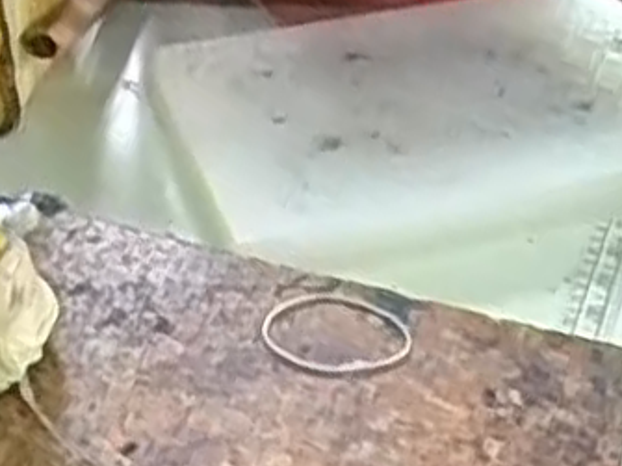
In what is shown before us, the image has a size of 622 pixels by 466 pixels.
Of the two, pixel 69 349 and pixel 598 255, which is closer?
pixel 69 349

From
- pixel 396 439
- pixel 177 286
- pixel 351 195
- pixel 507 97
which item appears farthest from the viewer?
pixel 507 97

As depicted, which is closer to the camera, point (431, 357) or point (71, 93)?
point (431, 357)

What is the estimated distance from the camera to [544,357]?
0.535 m

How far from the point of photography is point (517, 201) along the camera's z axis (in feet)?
2.127

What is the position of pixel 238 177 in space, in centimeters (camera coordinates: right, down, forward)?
(-3.6, -2.8, 63.2)

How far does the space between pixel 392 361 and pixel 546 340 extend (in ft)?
0.219

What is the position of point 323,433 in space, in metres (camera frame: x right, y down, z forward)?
(0.005, 0.078, 0.498)

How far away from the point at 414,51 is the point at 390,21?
32 mm

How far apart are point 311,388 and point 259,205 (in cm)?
12.7

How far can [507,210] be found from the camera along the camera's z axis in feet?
2.125

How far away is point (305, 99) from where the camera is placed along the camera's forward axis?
0.673m

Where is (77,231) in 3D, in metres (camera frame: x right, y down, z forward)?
(-0.110, -0.001, 0.588)

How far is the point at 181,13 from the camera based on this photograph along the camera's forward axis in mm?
804

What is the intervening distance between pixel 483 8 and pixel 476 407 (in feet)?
1.041

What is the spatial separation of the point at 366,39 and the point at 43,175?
200mm

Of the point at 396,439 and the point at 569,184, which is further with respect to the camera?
the point at 569,184

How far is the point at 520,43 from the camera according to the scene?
2.396 ft

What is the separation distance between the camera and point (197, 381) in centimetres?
51.8

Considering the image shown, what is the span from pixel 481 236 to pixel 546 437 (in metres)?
0.156

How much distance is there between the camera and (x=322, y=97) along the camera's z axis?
67.7 centimetres

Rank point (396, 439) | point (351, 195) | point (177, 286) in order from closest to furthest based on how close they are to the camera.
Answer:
point (396, 439) → point (177, 286) → point (351, 195)

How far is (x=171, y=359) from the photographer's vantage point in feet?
1.726
